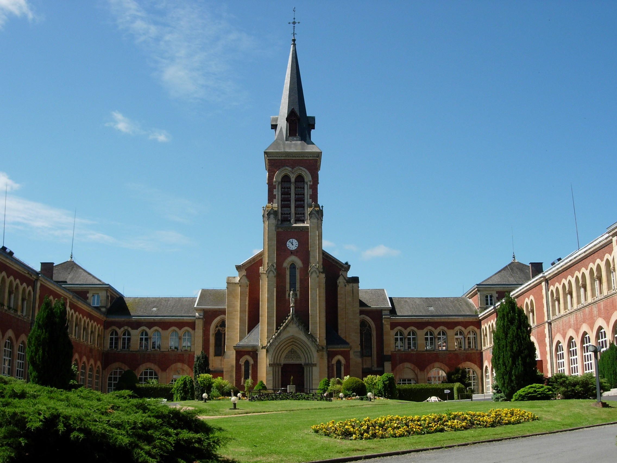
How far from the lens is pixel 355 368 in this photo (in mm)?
53062

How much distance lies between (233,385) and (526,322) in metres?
23.5

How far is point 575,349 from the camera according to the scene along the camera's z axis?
1533 inches

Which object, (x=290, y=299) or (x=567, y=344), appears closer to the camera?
(x=567, y=344)

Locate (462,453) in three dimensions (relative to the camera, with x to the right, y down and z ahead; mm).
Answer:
(4054, 5850, 17328)

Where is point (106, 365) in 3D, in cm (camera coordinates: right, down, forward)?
(-1829, 1213, 5966)

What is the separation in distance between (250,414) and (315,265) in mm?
22801

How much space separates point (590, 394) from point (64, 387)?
27.6 meters

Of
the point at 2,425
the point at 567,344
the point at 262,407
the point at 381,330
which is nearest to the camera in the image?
the point at 2,425

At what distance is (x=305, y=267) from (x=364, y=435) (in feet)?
108

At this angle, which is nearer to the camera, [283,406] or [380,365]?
[283,406]

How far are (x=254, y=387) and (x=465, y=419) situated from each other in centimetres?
2858

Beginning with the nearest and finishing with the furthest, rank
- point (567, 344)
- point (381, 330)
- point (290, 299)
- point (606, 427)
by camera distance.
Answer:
point (606, 427) → point (567, 344) → point (290, 299) → point (381, 330)

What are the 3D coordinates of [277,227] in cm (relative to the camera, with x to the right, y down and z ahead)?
(-253, -36, 5300)

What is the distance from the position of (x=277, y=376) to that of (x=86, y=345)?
16909 millimetres

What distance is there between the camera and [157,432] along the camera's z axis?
13062mm

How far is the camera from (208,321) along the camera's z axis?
5922cm

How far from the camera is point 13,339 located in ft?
128

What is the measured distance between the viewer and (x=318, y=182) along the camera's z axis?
182 feet

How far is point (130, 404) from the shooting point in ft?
46.0

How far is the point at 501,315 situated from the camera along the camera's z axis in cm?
3666

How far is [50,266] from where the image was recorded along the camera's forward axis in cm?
5662

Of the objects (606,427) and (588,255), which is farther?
(588,255)
